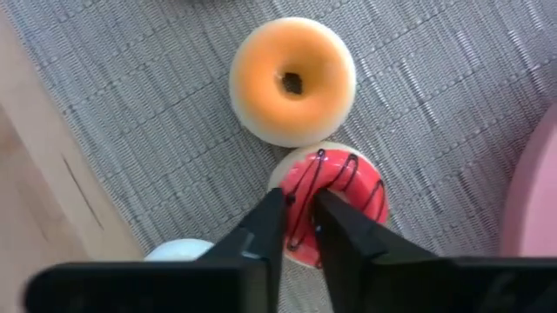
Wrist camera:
Range to the donut at (292, 52)?
9.4 cm

Tell me if the donut at (292, 52) would slide into a 8 cm opening without touching the sides. Answer yes or no.
yes

